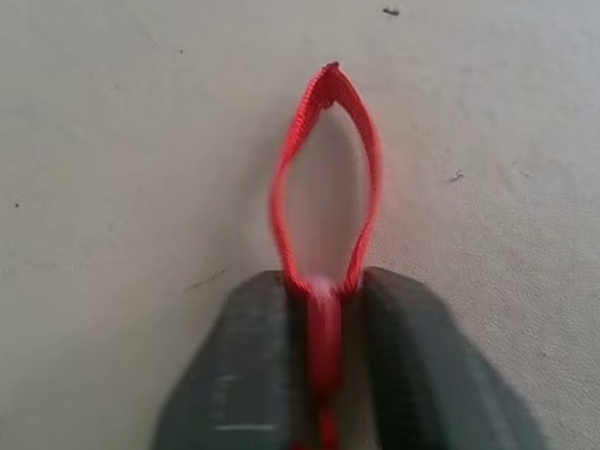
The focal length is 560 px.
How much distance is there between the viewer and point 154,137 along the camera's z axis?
0.12 metres

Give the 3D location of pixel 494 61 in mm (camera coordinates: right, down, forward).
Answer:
(43, -36, 126)

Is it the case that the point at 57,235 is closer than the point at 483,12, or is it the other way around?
the point at 57,235

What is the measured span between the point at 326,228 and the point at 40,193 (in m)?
0.06

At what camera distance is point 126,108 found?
12.3cm

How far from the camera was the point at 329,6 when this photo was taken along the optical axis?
13.5cm

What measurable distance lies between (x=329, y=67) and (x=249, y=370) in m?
0.07

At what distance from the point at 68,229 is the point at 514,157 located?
3.56 inches

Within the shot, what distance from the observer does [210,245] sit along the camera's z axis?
107 mm

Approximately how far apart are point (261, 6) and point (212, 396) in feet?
0.33

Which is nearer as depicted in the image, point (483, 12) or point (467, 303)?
point (467, 303)

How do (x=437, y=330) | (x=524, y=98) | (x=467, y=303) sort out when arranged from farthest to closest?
(x=524, y=98), (x=467, y=303), (x=437, y=330)

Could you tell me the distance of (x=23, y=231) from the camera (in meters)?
0.11

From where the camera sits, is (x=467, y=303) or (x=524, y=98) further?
(x=524, y=98)

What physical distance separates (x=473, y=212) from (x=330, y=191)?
2.7 cm

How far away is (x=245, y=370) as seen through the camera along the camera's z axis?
69mm

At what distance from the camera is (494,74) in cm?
12.5

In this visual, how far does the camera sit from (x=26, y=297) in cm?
10.3

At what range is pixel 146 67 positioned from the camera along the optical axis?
0.421ft

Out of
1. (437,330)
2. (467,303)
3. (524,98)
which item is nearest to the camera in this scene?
(437,330)

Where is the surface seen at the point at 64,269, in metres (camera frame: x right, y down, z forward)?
(-0.046, 0.009, 0.106)

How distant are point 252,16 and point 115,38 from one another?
33 millimetres

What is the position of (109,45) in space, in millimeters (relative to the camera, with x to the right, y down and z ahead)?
(-45, -42, 132)
